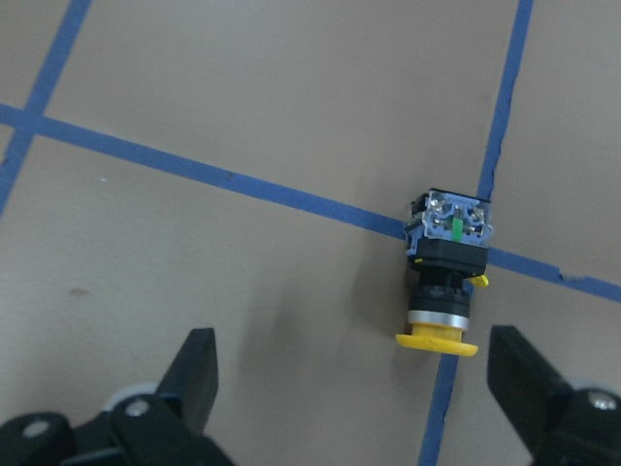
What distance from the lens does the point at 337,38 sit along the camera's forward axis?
262 mm

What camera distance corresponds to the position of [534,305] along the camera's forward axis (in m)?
0.248

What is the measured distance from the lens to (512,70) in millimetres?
278

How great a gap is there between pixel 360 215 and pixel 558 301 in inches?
4.81

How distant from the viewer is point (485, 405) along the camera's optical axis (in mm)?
232

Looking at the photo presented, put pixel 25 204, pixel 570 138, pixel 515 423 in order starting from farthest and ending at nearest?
pixel 570 138 → pixel 25 204 → pixel 515 423

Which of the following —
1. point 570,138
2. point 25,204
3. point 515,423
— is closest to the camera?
point 515,423

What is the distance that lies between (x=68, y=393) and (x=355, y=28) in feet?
0.802

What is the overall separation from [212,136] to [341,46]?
93 millimetres

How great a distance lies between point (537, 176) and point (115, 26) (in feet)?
0.826

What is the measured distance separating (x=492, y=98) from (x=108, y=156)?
0.220 meters

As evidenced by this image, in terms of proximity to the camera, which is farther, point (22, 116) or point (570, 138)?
point (570, 138)

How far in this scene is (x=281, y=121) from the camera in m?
0.245

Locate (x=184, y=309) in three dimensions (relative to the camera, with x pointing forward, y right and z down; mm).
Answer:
(217, -63, 37)

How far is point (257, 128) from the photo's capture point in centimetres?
24.2

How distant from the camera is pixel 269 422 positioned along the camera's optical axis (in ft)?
0.698

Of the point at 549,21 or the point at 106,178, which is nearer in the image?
the point at 106,178

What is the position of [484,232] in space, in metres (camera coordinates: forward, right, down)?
(0.214, 0.081, 0.000)

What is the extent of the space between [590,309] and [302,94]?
0.665 ft

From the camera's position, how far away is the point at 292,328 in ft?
0.733

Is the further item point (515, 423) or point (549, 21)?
point (549, 21)

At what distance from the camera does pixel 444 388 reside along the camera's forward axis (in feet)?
0.754

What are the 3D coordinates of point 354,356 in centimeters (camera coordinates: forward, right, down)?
(22.6, 2.0, 6.3)
